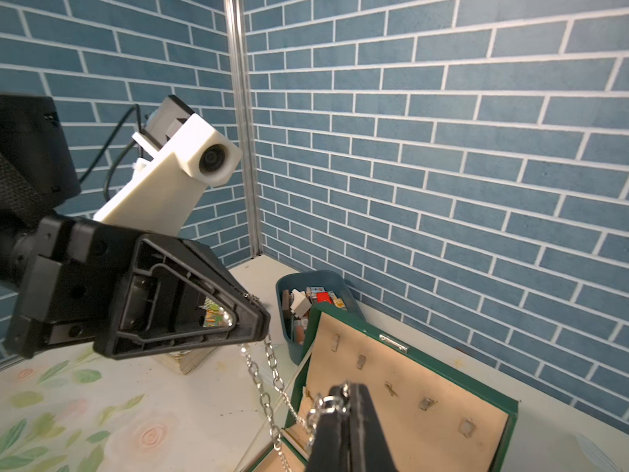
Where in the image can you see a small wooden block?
[188, 359]

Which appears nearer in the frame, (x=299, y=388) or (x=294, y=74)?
(x=299, y=388)

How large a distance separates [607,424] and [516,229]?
34.6 cm

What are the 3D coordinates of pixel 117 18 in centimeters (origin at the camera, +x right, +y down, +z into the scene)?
(-38.8, -40.5, 59.0)

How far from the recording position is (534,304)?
434 mm

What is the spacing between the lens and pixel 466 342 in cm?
54.0

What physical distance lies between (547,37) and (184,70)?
0.739 meters

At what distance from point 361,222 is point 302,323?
26.3 cm

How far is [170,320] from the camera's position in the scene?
169 mm

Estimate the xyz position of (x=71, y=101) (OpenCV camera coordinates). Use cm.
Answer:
(-46.2, -24.1, 57.3)

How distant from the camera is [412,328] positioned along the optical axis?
598 millimetres

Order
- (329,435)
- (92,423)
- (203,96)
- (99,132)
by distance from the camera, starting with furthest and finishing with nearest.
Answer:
(203,96)
(99,132)
(92,423)
(329,435)

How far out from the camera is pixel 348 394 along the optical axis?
0.304 feet

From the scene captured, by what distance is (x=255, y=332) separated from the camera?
6.20 inches

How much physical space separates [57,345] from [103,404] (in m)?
0.427

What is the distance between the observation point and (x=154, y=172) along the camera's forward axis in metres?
0.166

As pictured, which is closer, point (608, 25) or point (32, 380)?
point (608, 25)

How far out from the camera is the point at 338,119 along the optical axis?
2.024ft
